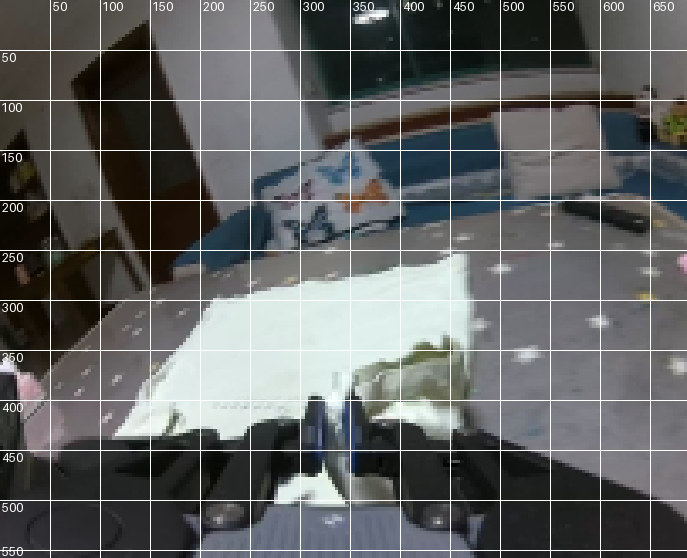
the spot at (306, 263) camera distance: 0.63m
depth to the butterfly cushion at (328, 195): 1.73m
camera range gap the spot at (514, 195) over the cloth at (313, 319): 1.20m
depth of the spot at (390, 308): 0.41m
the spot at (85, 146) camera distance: 2.25m
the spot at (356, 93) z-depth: 2.51m
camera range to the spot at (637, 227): 0.39m
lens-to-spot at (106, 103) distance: 2.24m
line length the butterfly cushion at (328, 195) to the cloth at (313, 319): 1.37m
